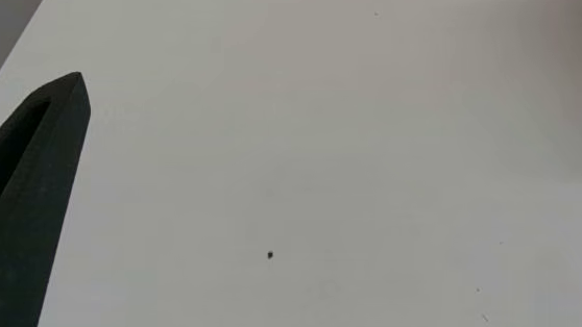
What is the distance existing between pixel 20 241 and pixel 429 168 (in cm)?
34.1

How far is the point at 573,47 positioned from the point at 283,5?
0.748ft

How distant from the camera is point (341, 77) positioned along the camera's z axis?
0.476m

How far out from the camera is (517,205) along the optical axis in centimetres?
38.5

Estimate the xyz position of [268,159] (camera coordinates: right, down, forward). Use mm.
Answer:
(-14, -3, 421)

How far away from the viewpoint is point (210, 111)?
1.500ft

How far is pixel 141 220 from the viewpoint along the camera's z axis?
1.289 ft

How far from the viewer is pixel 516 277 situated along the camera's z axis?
35.0 cm

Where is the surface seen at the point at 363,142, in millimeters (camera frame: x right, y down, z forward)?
(46, -14, 429)

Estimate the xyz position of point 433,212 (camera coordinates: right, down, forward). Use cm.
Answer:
(8.1, 2.8, 38.4)

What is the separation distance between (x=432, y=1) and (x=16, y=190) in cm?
49.4

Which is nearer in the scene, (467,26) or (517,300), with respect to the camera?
(517,300)

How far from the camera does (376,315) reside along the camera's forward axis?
0.340 meters

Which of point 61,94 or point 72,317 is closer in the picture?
point 61,94

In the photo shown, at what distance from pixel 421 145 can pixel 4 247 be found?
14.12 inches

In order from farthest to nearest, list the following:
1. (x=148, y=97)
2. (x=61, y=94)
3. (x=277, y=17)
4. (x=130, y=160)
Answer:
(x=277, y=17), (x=148, y=97), (x=130, y=160), (x=61, y=94)

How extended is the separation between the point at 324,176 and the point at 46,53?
25.4 centimetres

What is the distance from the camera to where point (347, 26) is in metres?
0.522

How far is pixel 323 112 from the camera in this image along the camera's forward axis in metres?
0.451

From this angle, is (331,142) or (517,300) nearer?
(517,300)

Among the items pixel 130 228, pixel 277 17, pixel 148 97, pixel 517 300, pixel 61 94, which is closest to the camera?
pixel 61 94

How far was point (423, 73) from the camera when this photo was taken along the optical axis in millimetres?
475

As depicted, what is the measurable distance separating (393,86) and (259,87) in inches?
3.71
